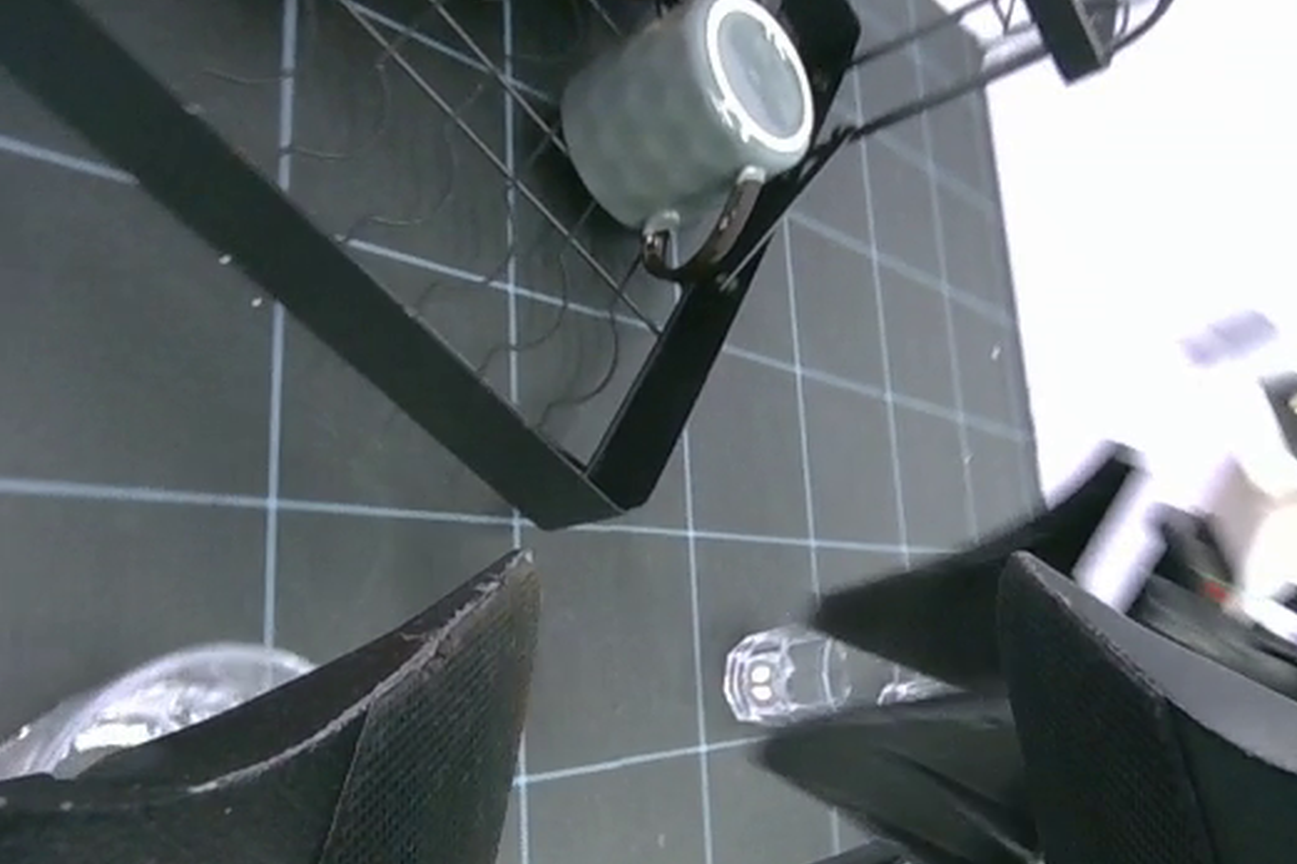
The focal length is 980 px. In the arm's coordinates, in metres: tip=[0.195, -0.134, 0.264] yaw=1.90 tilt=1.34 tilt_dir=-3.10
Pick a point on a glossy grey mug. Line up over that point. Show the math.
Glossy grey mug: at (695, 110)
Going straight down, the gripper lands at: (152, 685)
Error right in the picture ~ 0.133 m
Error up in the picture ~ 0.243 m
Picture right, in the arm's axes = (cos(yaw), sin(yaw)) = (cos(1.90), sin(1.90)) = (-0.323, 0.946)
Picture up, in the arm's axes = (-sin(yaw), cos(yaw)) = (-0.946, -0.323)
Move = error right * picture right + error up * picture up = 0.133 * (-0.323, 0.946) + 0.243 * (-0.946, -0.323) = (-0.273, 0.047) m
New position = tip + move = (0.195, -0.134) + (-0.273, 0.047) = (-0.078, -0.087) m
Length of the move = sqrt((-0.273)**2 + 0.047**2) = 0.277 m
Lined up to begin with (within 0.02 m)? 0.277 >= 0.02, so no
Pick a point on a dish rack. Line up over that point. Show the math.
Dish rack: at (434, 65)
Going straight down, the gripper lands at: (152, 685)
Error right in the picture ~ 0.065 m
Error up in the picture ~ 0.277 m
Picture right, in the arm's axes = (cos(yaw), sin(yaw)) = (cos(1.90), sin(1.90)) = (-0.323, 0.946)
Picture up, in the arm's axes = (-sin(yaw), cos(yaw)) = (-0.946, -0.323)
Move = error right * picture right + error up * picture up = 0.065 * (-0.323, 0.946) + 0.277 * (-0.946, -0.323) = (-0.283, -0.028) m
New position = tip + move = (0.195, -0.134) + (-0.283, -0.028) = (-0.088, -0.162) m
Length of the move = sqrt((-0.283)**2 + (-0.028)**2) = 0.284 m
Lined up to begin with (within 0.02 m)? 0.284 >= 0.02, so no
